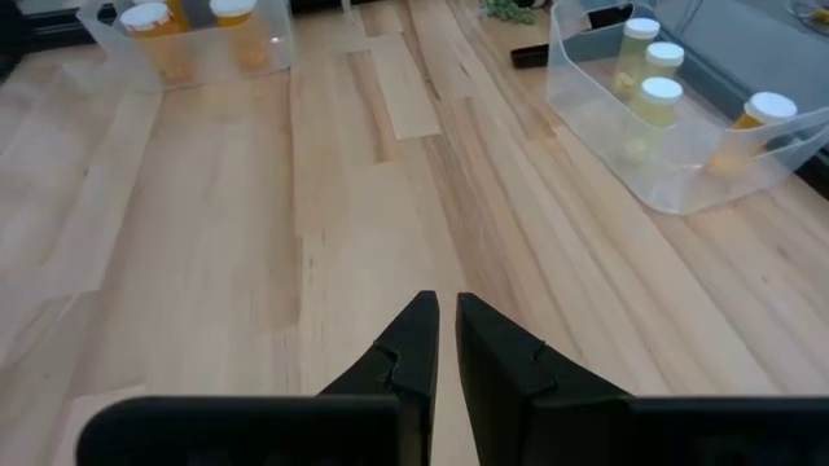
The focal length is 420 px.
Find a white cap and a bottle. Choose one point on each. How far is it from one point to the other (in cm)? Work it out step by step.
White cap: pixel (770, 105), depth ~ 27.4 cm
Bottle: pixel (242, 25), depth ~ 42.3 cm
Difference in the image plane ~ 42.7 cm
Depth difference = 42.3 - 27.4 = 14.9 cm
Distance = sqrt(difference in the image plane**2 + depth difference**2) = sqrt(42.7**2 + 14.9**2) = 45.2 cm
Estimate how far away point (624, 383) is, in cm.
23.1
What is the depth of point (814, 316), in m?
0.248
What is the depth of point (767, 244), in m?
0.283
